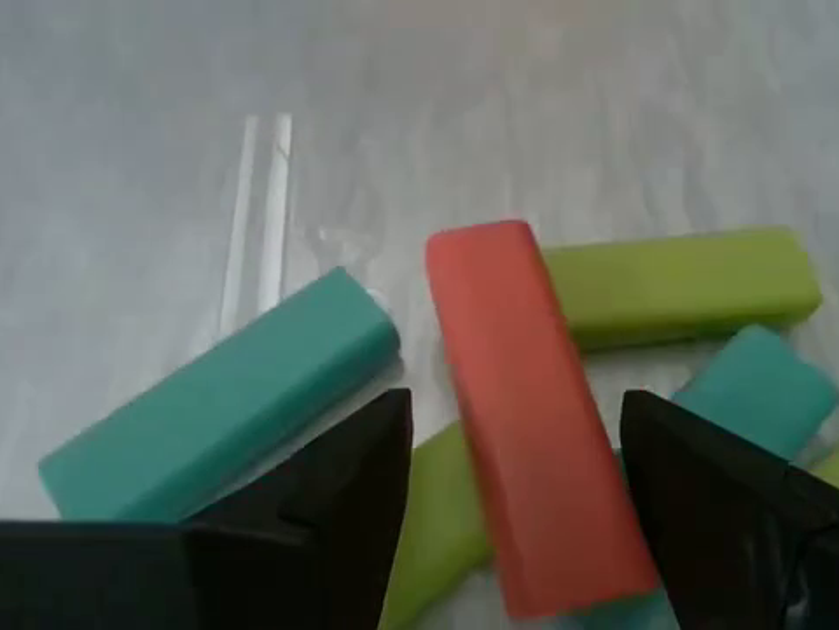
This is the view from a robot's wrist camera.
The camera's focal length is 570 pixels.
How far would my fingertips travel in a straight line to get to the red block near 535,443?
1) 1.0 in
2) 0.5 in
2) 0.5 in
